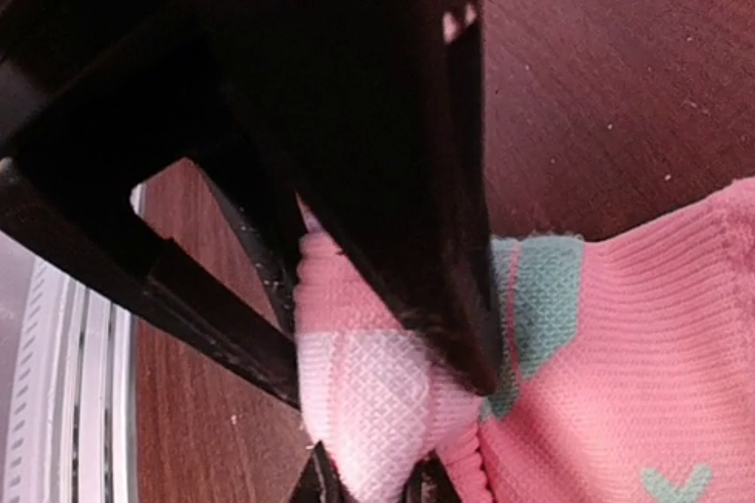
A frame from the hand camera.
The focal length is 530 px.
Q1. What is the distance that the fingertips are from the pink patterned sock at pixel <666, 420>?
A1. ~55 millimetres

